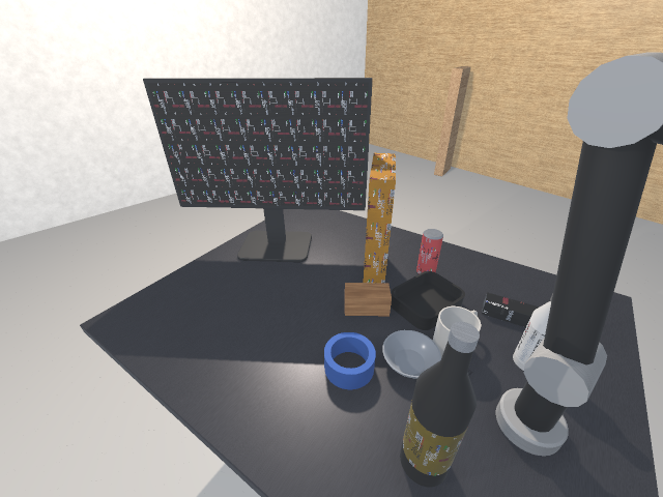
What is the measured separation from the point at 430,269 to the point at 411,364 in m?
0.309

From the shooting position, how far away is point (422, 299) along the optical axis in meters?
0.830

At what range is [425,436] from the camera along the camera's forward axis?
0.423m

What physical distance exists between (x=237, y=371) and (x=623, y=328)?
87.8cm

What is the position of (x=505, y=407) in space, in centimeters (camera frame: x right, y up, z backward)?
(30.1, -27.5, -55.6)

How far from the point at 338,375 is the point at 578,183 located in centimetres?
47.9

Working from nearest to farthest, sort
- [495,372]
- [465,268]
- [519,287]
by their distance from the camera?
1. [495,372]
2. [519,287]
3. [465,268]

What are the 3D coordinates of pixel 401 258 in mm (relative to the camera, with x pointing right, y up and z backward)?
(216, -30, -990)

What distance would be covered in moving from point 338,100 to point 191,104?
375 mm

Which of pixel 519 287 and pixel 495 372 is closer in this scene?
pixel 495 372

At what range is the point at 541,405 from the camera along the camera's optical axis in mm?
494

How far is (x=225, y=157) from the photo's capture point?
0.890 m

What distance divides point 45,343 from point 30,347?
61 millimetres

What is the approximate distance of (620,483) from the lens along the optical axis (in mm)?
492

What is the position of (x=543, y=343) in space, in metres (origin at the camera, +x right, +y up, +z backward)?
(0.318, -0.142, -0.482)

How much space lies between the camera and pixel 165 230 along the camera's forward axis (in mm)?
2628

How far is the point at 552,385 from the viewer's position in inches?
17.81

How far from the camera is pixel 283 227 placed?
101.8 centimetres

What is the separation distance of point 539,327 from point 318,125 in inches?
26.24

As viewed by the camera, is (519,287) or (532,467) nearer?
(532,467)

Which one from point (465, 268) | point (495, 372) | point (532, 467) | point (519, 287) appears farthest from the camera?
point (465, 268)

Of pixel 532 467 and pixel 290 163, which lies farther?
pixel 290 163

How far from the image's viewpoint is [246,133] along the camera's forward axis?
2.786ft
